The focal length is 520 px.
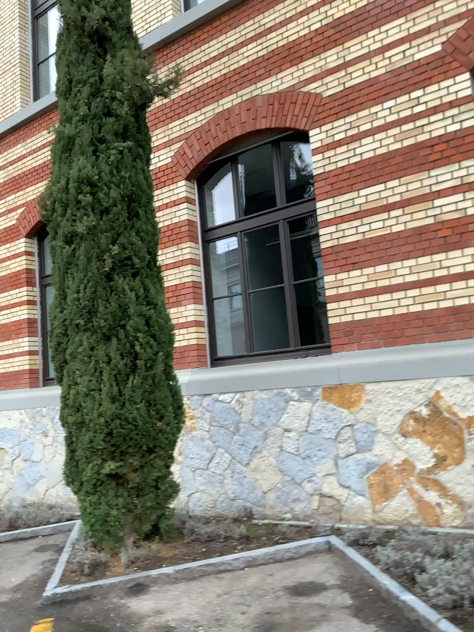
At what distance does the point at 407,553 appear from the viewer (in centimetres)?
349

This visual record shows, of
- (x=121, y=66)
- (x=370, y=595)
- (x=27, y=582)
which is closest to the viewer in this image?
(x=370, y=595)

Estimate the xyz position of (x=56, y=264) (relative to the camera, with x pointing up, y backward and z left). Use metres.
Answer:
(0.41, -4.73, 1.62)

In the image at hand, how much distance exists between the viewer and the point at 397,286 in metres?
4.88

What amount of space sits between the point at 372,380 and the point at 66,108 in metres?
3.75

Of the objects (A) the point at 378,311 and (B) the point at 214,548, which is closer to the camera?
(B) the point at 214,548

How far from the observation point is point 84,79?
4.79 meters

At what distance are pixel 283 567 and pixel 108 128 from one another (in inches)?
157

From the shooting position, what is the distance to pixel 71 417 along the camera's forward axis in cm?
455

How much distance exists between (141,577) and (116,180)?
334 cm

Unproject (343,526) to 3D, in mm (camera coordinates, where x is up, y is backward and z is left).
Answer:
(-1854, -4484, -918)

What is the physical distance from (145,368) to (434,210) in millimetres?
2928

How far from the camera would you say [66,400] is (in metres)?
4.62

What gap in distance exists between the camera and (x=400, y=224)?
16.0 feet

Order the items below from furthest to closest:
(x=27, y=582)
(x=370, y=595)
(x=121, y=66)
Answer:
(x=121, y=66) → (x=27, y=582) → (x=370, y=595)

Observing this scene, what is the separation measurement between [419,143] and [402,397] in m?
2.32

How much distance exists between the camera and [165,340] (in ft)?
15.5

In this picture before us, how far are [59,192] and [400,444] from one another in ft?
12.4

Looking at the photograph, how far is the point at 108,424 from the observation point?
4.47 meters

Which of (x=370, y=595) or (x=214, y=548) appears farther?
(x=214, y=548)

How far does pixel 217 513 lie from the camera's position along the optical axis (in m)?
4.93

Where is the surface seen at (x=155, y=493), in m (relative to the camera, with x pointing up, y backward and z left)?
(-1.64, -4.65, 0.71)
